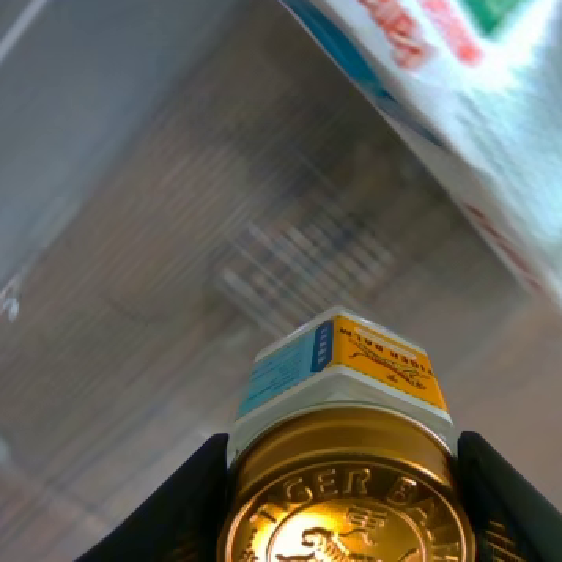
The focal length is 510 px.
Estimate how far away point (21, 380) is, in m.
0.146
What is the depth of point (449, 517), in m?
0.078
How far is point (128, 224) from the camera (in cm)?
13.7
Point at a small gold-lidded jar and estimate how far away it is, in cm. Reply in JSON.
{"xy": [343, 482], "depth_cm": 7.6}
